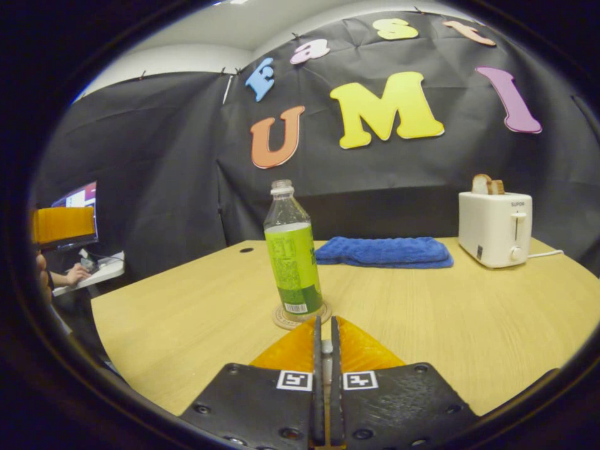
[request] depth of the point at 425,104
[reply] 44.6cm.
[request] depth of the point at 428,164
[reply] 49.5cm.
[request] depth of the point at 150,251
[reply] 86.7cm.
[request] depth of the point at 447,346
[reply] 13.9cm.
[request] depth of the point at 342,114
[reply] 64.3cm.
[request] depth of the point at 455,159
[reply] 43.5cm.
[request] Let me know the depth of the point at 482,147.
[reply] 36.8cm.
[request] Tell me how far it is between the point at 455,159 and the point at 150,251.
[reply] 135.0cm.
